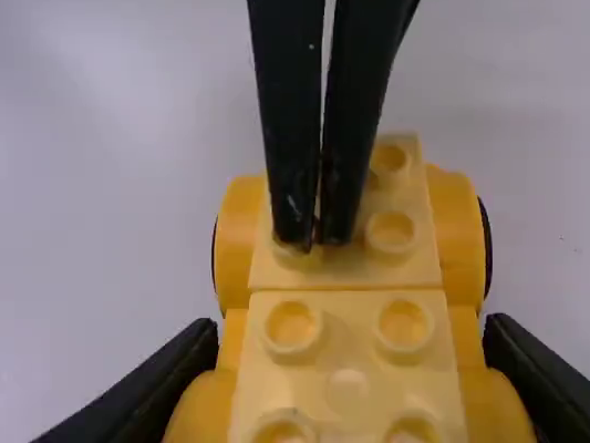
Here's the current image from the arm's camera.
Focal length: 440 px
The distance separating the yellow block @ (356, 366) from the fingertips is 34 millimetres.
